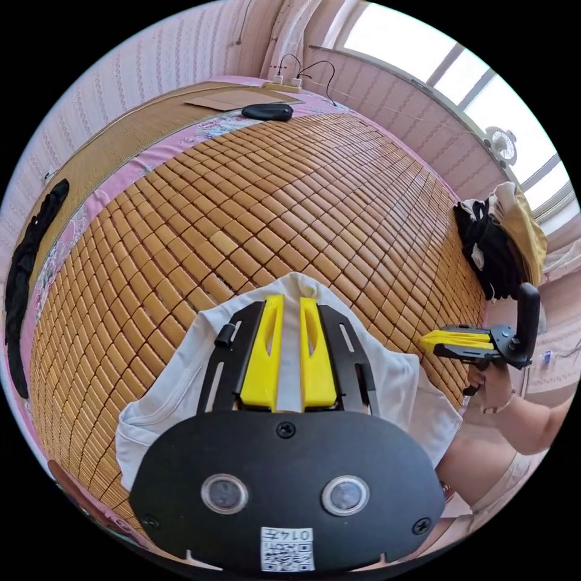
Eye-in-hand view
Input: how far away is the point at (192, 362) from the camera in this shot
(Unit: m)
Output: 0.140m or so.
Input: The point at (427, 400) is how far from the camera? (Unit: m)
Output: 0.176m from the camera.
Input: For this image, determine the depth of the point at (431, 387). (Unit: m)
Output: Approximately 0.184m.
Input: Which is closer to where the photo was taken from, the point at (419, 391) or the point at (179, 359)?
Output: That would be the point at (179, 359).
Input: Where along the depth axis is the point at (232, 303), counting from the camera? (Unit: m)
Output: The depth is 0.165m.
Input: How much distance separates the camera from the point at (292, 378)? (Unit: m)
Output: Looks like 0.160m.
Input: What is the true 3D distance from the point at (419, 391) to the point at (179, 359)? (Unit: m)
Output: They're about 0.302m apart.
